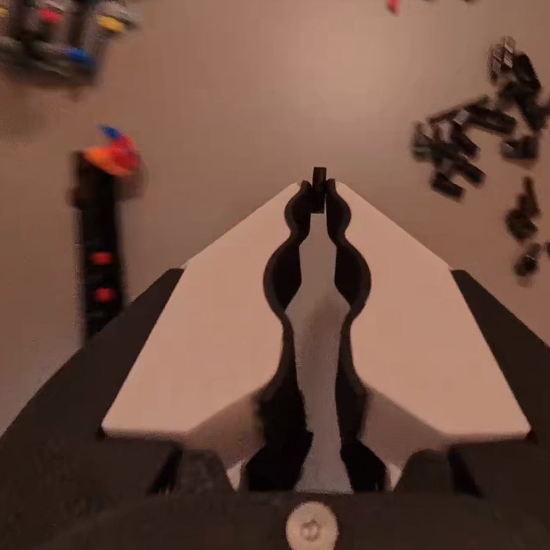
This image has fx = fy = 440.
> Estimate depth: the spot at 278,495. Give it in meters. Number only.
0.056
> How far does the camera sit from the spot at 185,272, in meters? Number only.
0.097
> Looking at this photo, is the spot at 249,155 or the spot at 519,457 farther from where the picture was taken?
spot at 249,155
